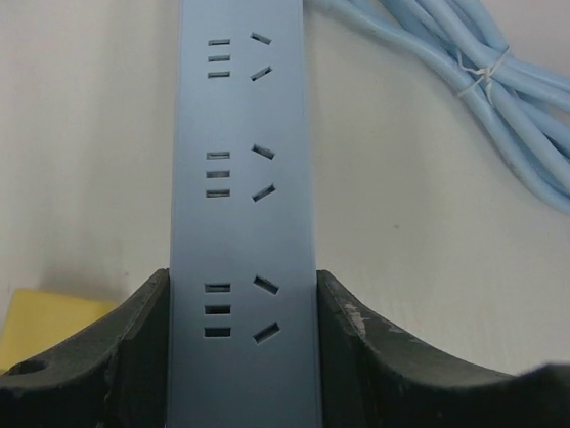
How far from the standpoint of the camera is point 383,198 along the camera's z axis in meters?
0.215

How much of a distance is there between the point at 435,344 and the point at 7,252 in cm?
20.1

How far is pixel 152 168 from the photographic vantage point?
20.5 cm

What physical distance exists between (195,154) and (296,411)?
8.0 cm

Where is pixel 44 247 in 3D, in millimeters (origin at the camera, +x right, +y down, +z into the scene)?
(-111, 15, 194)

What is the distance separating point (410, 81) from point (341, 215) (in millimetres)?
76

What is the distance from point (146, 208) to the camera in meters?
0.202

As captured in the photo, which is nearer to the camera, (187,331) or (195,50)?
(187,331)

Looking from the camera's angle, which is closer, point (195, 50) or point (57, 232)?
point (195, 50)

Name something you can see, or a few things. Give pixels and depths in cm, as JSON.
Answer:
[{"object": "light blue power strip", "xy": [240, 161], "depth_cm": 13.5}]

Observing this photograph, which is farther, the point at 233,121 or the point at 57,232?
the point at 57,232

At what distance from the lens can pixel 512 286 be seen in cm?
21.5

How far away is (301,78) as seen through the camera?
0.142 meters

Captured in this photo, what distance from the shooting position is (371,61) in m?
0.224

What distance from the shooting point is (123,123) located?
20.7cm

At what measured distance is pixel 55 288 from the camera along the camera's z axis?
0.192 metres

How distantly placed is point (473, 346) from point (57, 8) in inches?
10.11

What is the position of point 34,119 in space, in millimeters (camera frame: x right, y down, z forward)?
(-119, -45, 202)
